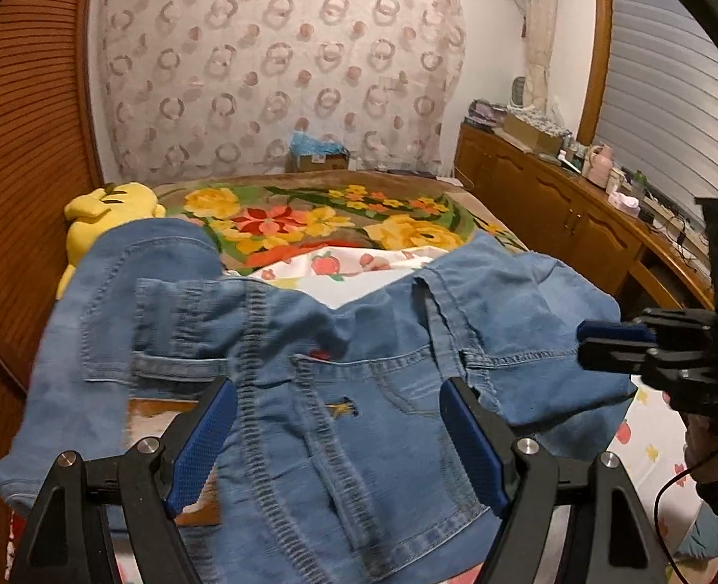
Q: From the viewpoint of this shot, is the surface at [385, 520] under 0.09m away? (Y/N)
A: N
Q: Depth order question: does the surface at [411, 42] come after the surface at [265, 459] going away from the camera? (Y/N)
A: Y
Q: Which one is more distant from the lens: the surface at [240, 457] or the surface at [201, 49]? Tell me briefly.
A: Looks like the surface at [201, 49].
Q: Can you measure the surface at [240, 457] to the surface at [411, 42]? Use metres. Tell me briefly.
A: roughly 2.027m
